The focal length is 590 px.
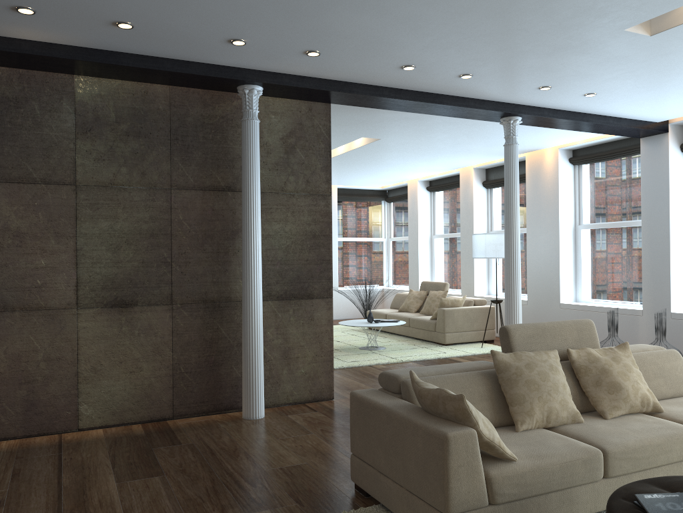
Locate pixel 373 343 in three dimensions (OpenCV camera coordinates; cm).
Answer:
(51, 139, 950)

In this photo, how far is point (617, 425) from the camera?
347 centimetres

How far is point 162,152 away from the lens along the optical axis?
16.8 feet

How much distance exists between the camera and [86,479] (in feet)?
12.4

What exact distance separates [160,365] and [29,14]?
284 cm

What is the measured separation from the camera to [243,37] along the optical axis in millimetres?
4305

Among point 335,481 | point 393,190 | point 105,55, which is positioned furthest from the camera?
point 393,190

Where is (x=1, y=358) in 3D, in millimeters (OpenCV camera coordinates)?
(-2639, 788, 4584)

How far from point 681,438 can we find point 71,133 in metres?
4.82

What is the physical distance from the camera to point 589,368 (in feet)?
12.4

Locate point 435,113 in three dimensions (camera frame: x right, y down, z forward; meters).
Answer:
(0.99, -1.50, 6.23)

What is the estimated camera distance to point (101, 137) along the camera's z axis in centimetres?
491

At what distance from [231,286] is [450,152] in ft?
16.4

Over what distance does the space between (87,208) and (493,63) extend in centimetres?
356

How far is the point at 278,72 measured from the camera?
511cm

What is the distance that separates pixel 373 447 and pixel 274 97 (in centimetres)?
350

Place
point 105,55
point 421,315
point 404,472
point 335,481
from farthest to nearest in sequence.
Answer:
point 421,315, point 105,55, point 335,481, point 404,472

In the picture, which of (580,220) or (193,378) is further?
(580,220)

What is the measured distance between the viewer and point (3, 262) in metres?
4.59

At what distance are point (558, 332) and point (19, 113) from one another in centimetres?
435

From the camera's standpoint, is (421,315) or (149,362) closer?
(149,362)

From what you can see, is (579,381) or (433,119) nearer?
(579,381)

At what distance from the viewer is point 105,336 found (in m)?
4.91
